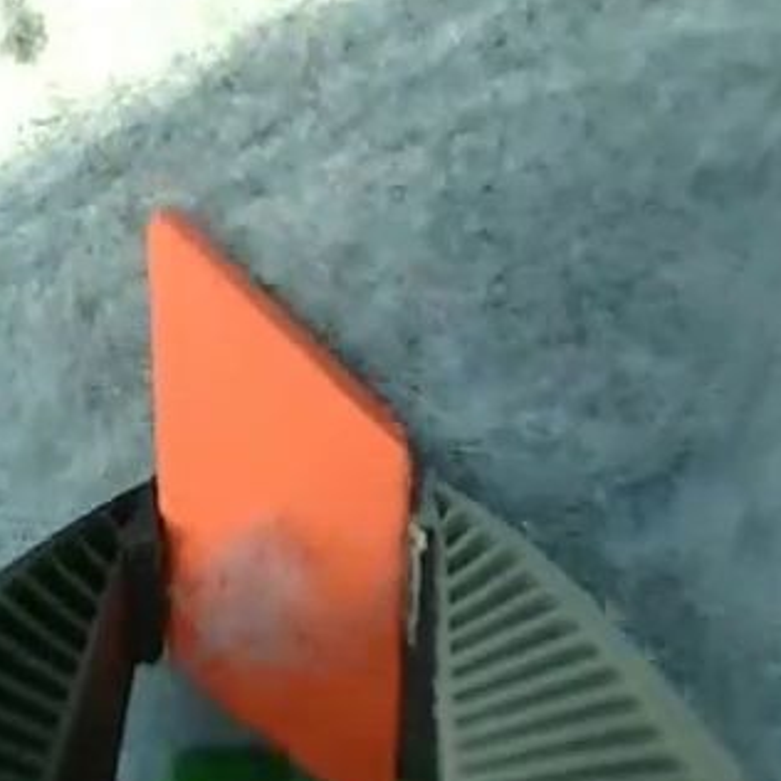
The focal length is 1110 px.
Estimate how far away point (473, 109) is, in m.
0.108
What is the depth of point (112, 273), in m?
0.116
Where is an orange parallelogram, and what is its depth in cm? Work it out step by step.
Location: (285, 473)
Edges: (165, 523), (407, 515)
Size in pixels = √((407 − 165)² + (523 − 515)²) = 242 px
Actual size ≈ 2.5 cm
Depth = focal length × actual size ÷ size in pixels = 1110 × 2.5 ÷ 242 = 11.5 cm
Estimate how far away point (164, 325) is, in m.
0.113
